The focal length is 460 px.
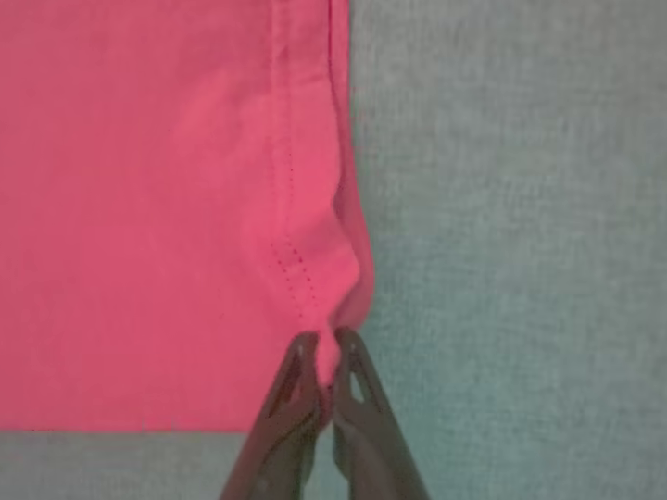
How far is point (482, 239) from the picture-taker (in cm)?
14.3

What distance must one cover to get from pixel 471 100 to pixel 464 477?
0.394 feet

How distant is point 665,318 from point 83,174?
187mm

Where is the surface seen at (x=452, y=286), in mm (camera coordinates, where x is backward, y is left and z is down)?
(-143, -37, 12)

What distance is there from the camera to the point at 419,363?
0.473 feet

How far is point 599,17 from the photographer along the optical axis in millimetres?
145

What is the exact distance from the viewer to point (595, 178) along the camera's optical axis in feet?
0.466

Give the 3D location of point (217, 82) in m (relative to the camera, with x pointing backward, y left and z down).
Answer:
(-0.140, 0.034, -0.049)

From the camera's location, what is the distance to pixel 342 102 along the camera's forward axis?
0.139m

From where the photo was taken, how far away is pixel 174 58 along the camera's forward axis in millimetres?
142

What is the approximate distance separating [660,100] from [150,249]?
0.162 metres

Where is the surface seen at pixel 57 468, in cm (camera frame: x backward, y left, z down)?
(-15.4, 10.1, 8.0)

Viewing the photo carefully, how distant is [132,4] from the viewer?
0.467ft

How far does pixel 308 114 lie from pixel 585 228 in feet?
0.294

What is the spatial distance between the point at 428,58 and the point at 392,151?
0.096ft

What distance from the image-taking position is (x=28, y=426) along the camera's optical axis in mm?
152

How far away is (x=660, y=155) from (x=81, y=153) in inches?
6.97

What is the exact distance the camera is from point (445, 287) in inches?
5.64
